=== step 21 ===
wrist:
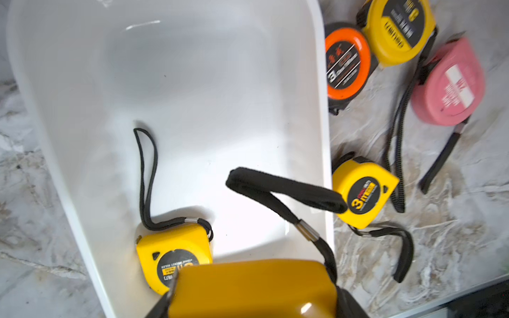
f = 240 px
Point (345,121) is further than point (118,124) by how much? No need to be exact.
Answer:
About 3 centimeters.
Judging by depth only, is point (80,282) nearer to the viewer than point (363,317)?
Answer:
No.
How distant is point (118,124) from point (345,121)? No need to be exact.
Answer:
About 20 centimeters.
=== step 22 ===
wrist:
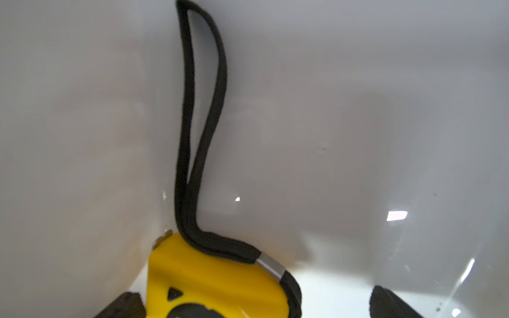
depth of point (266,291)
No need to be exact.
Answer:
About 9 centimeters.
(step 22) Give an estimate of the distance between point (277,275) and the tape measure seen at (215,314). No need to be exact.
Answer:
About 3 centimeters.
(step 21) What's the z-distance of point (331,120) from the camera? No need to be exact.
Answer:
About 22 centimeters.
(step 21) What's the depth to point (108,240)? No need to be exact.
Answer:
About 17 centimeters.
